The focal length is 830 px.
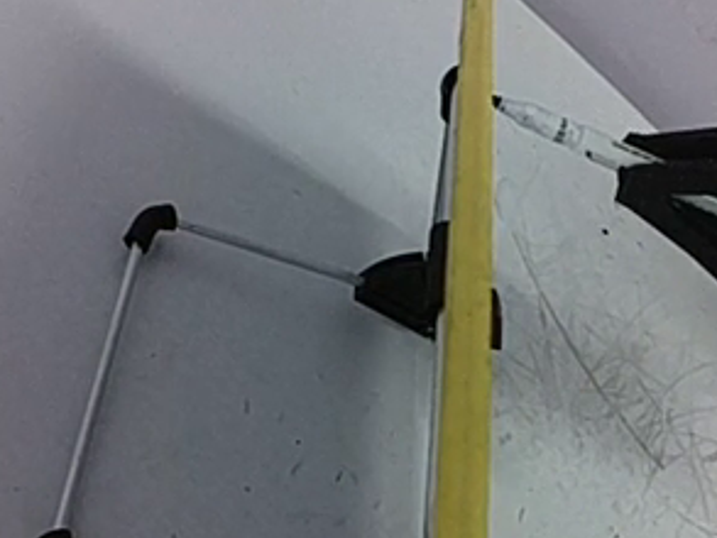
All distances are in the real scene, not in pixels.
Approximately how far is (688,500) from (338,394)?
0.208m

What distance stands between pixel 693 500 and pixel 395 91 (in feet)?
0.952

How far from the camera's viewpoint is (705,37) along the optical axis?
63.0cm

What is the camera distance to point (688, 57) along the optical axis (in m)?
0.644

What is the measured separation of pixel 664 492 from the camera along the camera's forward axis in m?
0.398

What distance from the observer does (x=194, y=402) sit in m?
0.302

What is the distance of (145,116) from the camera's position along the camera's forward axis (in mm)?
378

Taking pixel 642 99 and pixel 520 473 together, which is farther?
pixel 642 99

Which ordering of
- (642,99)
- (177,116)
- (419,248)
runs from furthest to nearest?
(642,99), (419,248), (177,116)

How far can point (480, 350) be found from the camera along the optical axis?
102 millimetres

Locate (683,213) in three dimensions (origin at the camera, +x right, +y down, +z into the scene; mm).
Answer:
(112, -20, 272)

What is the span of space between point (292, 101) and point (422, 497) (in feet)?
0.726

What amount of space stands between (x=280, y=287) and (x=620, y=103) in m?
0.410

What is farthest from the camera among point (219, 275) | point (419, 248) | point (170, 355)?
point (419, 248)

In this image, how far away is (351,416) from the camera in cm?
33.3

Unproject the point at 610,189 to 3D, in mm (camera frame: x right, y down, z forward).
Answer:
(172, -56, 554)

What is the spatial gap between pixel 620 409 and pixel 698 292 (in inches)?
6.39

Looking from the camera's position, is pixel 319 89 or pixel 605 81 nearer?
pixel 319 89

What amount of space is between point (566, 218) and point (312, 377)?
234mm

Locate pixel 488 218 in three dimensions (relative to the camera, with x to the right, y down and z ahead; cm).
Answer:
(1.8, -0.7, 11.7)

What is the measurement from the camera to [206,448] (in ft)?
0.961

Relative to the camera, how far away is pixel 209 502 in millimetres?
280

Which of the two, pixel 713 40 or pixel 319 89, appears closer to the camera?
pixel 319 89
